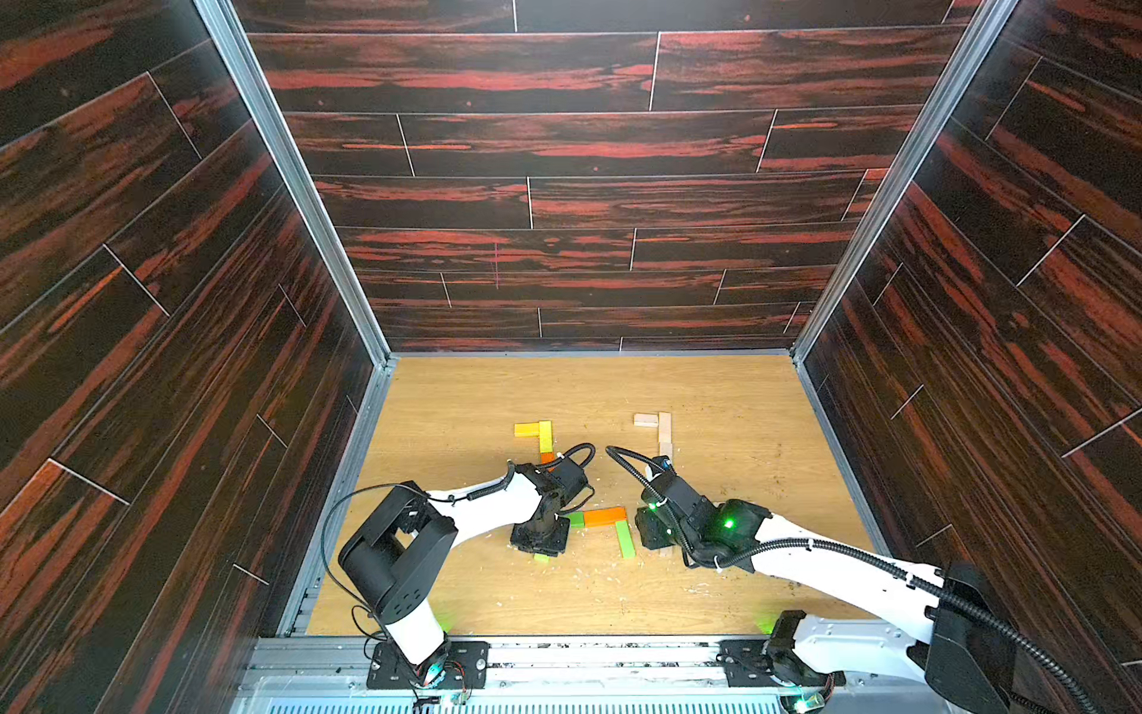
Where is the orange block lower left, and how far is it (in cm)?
(609, 515), 90.2 cm
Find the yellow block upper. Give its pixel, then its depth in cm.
(545, 446), 101.8 cm
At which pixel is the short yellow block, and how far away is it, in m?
(521, 431), 1.040 m
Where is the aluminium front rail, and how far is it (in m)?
(295, 674), 0.741 m
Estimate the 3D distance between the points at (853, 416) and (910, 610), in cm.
70.1
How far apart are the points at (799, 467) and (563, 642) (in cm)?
64.2
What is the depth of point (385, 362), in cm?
123.4
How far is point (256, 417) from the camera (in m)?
0.77
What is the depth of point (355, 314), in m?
1.12
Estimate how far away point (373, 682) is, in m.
0.73
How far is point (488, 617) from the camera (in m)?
0.80
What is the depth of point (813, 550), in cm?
50.0
